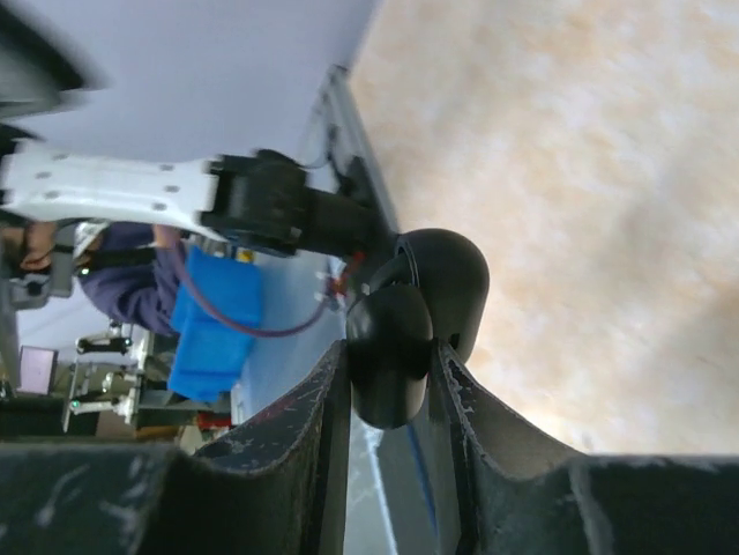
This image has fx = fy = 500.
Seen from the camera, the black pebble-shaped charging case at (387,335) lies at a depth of 4.9 in.
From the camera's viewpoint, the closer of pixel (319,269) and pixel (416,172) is pixel (416,172).
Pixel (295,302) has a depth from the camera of 27.7 in.
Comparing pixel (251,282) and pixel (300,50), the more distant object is pixel (251,282).
